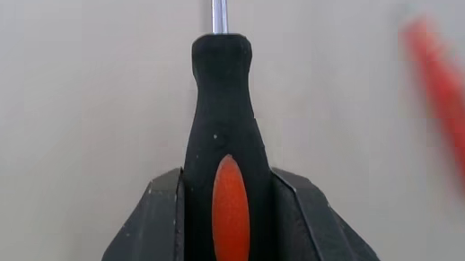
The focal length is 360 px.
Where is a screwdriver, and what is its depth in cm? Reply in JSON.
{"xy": [230, 214], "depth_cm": 7.8}
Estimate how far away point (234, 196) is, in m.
0.079
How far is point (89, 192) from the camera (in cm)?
12.8
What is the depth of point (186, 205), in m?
0.082
